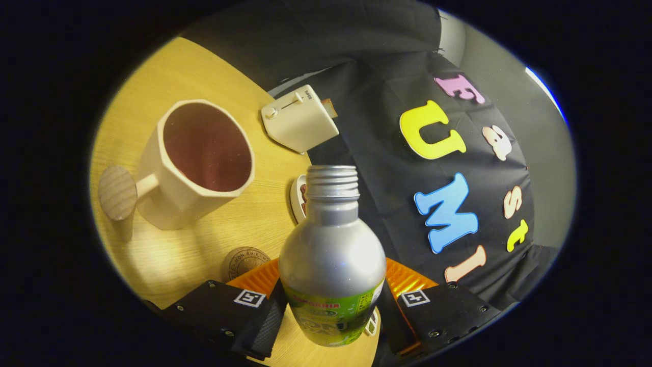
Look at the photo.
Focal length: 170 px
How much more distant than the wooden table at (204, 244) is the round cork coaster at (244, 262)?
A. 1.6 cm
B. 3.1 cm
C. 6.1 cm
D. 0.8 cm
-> B
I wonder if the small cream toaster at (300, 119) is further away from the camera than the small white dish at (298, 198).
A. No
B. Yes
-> B
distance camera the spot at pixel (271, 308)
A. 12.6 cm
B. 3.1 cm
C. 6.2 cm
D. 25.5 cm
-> C
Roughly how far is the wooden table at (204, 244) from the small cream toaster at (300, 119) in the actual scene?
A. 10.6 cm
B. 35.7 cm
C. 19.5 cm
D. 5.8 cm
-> B
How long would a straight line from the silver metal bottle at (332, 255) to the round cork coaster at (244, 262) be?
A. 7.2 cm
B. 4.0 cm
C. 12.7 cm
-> C
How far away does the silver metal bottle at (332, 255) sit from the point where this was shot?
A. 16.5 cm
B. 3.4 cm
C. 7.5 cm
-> C
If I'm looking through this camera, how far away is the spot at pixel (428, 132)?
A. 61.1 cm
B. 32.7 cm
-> A
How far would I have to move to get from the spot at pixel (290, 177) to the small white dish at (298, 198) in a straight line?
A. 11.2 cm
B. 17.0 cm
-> A
